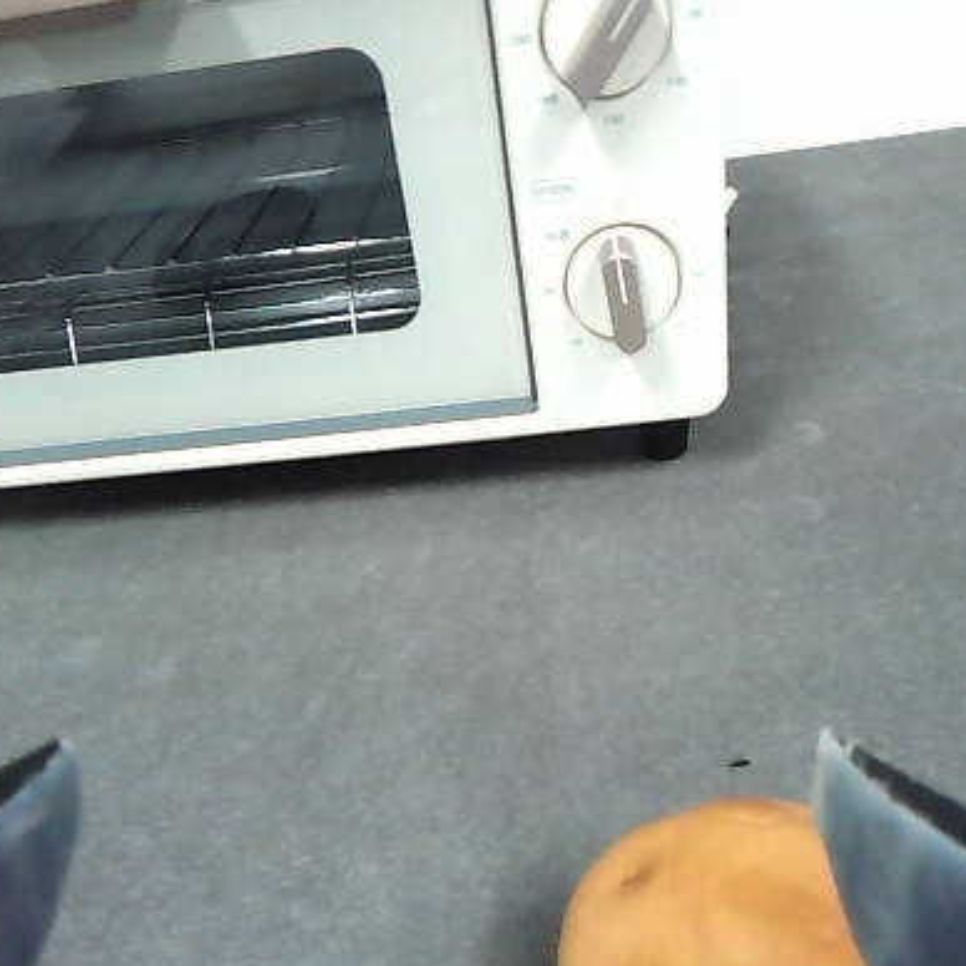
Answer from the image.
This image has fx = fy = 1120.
The oven is located 10.0 in from the end effector's fingertips.
